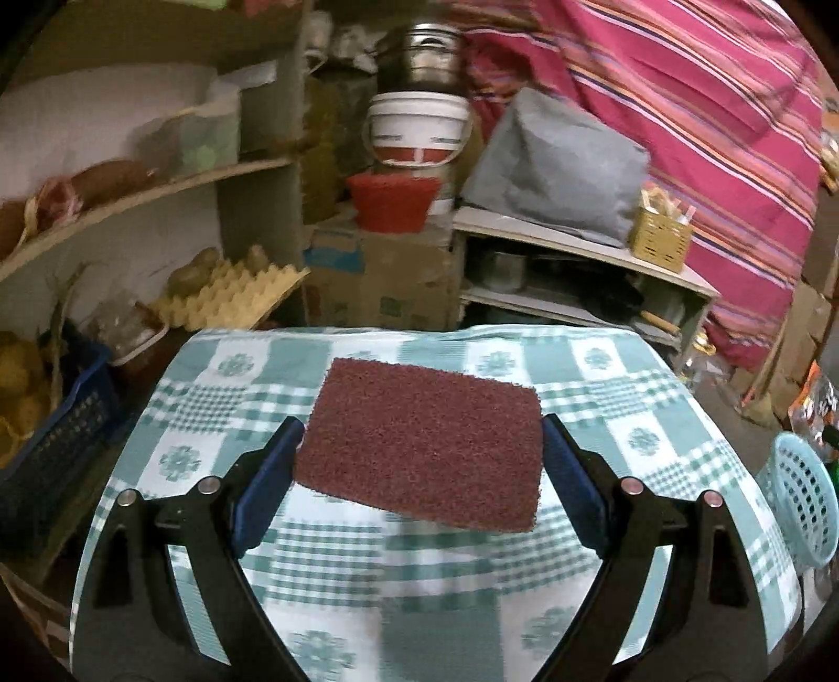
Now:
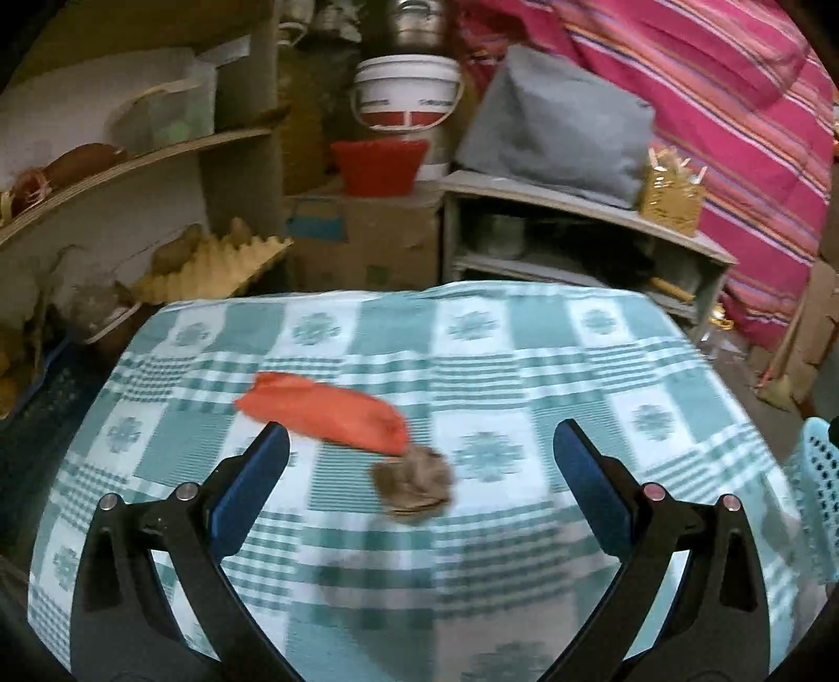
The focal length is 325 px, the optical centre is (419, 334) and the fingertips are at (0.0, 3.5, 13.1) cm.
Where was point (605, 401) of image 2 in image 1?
[605, 425]
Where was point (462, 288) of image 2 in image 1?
[486, 331]
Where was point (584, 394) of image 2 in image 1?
[588, 420]
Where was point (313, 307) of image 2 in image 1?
[359, 345]
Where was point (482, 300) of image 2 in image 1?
[503, 342]
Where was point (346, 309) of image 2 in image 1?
[388, 348]
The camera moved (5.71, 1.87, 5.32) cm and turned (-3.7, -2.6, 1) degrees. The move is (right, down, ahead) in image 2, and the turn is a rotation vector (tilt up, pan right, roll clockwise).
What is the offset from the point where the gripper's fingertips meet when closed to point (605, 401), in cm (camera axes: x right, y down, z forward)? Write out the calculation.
In image 1: (605, 425)
Lens distortion: too large to triangulate
Depth: about 25.0 cm
Right of the camera: about 16.6 cm
Down from the camera: about 6.0 cm
From the fingertips = (right, down, depth) - fingertips = (16.6, 6.0, 25.0) - (0.0, 3.5, 13.1) = (16.6, 2.5, 11.9) cm
Between the fingers? no
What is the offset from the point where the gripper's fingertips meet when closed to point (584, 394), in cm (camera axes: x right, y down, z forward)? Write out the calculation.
In image 1: (588, 420)
Lens distortion: too large to triangulate
Depth: about 25.9 cm
Right of the camera: about 14.7 cm
Down from the camera: about 5.4 cm
From the fingertips = (right, down, depth) - fingertips = (14.7, 5.4, 25.9) - (0.0, 3.5, 13.1) = (14.7, 1.9, 12.8) cm
Between the fingers? no
